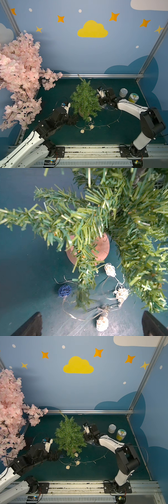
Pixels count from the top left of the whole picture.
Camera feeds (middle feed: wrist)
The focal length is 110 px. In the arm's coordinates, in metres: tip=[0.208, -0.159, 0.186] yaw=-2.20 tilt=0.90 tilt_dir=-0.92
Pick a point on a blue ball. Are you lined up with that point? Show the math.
Blue ball: pixel (65, 290)
Spot straight below the gripper: (66, 303)
Error right in the image ~ -0.007 m
Error up in the image ~ 0.025 m
Image right, in the arm's axes = (cos(yaw), sin(yaw)) = (cos(-2.20), sin(-2.20)) = (-0.589, -0.808)
Image up, in the arm's axes = (-sin(yaw), cos(yaw)) = (0.808, -0.589)
Move = error right * image right + error up * image up = -0.007 * (-0.589, -0.808) + 0.025 * (0.808, -0.589) = (0.024, -0.009) m
Target = tip + move = (0.208, -0.159) + (0.024, -0.009) = (0.232, -0.168) m
Length of the move = sqrt(0.024**2 + (-0.009)**2) = 0.026 m
Lined up (within 0.02 m)? 0.026 >= 0.02, so no
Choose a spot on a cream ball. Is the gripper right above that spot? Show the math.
Cream ball: pixel (102, 323)
Spot straight below the gripper: (66, 303)
Error right in the image ~ 0.082 m
Error up in the image ~ -0.042 m
Image right, in the arm's axes = (cos(yaw), sin(yaw)) = (cos(-2.20), sin(-2.20)) = (-0.589, -0.808)
Image up, in the arm's axes = (-sin(yaw), cos(yaw)) = (0.808, -0.589)
Move = error right * image right + error up * image up = 0.082 * (-0.589, -0.808) + (-0.042) * (0.808, -0.589) = (-0.082, -0.042) m
Target = tip + move = (0.208, -0.159) + (-0.082, -0.042) = (0.126, -0.201) m
Length of the move = sqrt((-0.082)**2 + (-0.042)**2) = 0.092 m
Lined up (within 0.02 m)? 0.092 >= 0.02, so no
